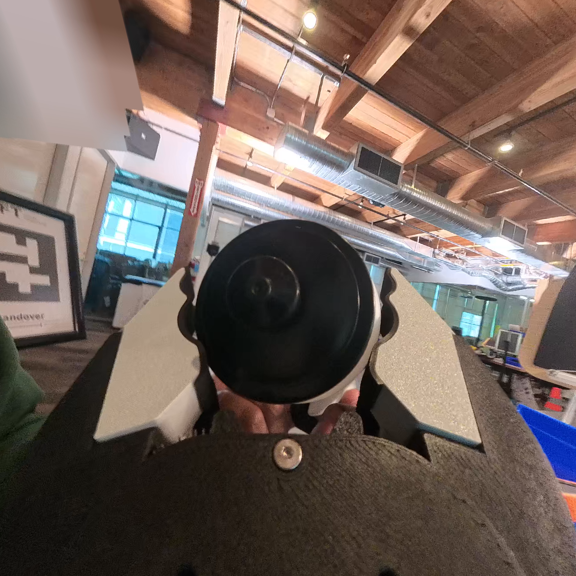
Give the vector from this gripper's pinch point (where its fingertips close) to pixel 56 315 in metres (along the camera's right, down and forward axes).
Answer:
(-0.504, 0.075, 0.375)

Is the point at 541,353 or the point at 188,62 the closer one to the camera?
the point at 541,353

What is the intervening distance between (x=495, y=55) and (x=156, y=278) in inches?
205.93

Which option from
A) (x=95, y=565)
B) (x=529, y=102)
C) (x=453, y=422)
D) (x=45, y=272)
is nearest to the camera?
(x=95, y=565)

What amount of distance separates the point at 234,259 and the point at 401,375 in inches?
3.22

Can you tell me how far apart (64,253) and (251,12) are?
2.157m

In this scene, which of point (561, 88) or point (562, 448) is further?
point (561, 88)

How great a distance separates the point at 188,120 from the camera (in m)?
3.245

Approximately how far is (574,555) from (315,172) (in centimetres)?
331.5

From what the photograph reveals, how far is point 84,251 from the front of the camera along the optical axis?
3.482m

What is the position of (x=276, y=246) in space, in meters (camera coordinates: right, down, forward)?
(-0.005, -0.019, 0.110)

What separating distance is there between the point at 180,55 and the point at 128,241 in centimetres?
321.1

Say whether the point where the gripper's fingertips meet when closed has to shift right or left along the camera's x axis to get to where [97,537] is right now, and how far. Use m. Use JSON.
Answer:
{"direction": "left", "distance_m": 0.030}

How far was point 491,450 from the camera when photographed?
0.056 metres

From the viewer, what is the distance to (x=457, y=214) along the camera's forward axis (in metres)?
3.475

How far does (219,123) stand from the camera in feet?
9.649

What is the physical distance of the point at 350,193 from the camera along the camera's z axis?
4.638 m

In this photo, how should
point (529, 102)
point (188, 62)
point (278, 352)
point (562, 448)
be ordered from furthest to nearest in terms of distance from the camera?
point (188, 62) → point (529, 102) → point (562, 448) → point (278, 352)

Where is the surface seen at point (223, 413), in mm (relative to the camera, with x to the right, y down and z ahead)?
(-16, 32, 61)

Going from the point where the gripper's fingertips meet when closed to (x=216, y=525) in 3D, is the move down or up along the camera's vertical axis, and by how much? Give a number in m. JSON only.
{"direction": "down", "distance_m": 0.055}

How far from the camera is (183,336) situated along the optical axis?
0.275ft

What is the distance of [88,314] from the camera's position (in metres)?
4.048

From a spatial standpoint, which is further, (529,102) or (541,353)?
(529,102)

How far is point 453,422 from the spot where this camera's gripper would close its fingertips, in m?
0.113

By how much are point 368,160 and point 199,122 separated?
208.5 cm

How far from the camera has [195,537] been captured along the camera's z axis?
0.131ft

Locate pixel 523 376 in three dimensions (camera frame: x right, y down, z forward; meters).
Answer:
(3.238, 1.224, 3.325)
